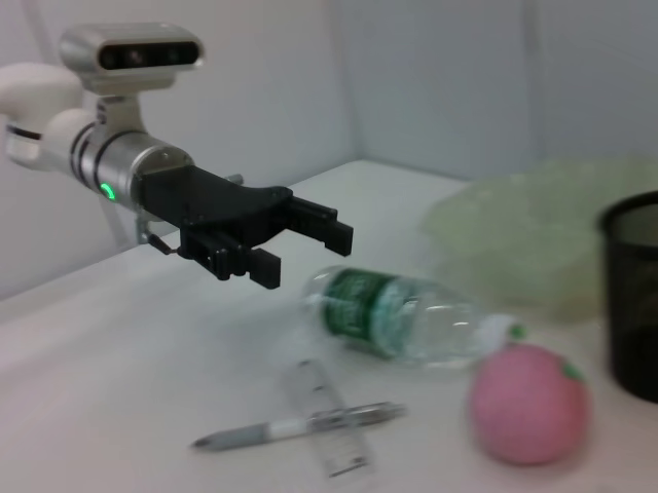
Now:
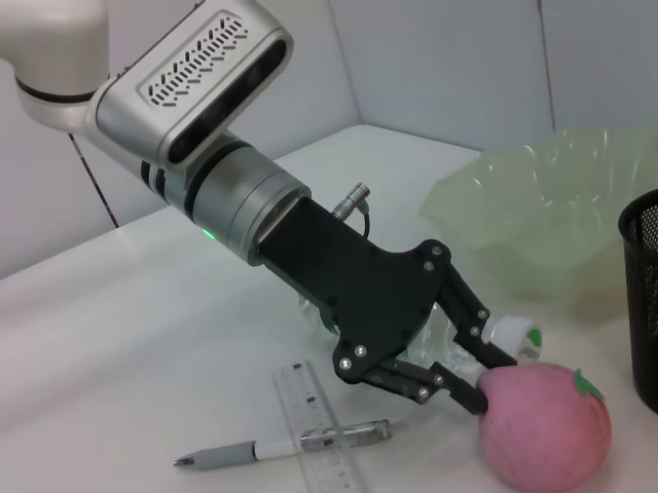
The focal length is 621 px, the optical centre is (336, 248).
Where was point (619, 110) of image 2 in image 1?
[598, 141]
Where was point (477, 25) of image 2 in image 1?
[470, 66]
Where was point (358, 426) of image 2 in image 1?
[363, 408]
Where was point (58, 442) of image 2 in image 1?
[80, 430]
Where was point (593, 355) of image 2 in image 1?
[575, 350]
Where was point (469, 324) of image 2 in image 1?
moved
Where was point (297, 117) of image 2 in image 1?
[301, 150]
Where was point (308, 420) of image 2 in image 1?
[316, 405]
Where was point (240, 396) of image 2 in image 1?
[252, 389]
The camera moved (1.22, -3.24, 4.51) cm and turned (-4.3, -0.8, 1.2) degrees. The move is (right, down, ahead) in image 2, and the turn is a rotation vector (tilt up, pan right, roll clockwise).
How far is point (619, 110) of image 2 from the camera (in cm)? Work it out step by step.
Same point in image 1: (598, 141)
Lens distortion: small
With the camera's turn undone = (598, 141) rotated by (4.3, 0.8, -1.2) degrees = (610, 86)
Parallax in y = 86 - 110 = -24 px
Pixels from centre = 86 - 248 = -162 px
Depth = (focal length · move down - pixels from centre · move ahead) / parallax = (621 · (-3.24) - (-162) · 4.51) / (-24) = (-2012.04 - (-730.62)) / (-24) = -1281.42 / (-24) = 53.4 cm
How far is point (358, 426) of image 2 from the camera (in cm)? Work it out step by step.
Same point in image 1: (363, 408)
Lens distortion: small
With the camera's turn undone = (363, 408) rotated by (4.3, 0.8, -1.2) degrees = (374, 359)
Parallax in y = 359 - 426 = -67 px
Pixels from centre = 359 - 248 = 111 px
Depth = (focal length · move down - pixels from centre · move ahead) / parallax = (621 · (-3.24) - 111 · 4.51) / (-67) = (-2012.04 - 500.61) / (-67) = -2512.65 / (-67) = 37.5 cm
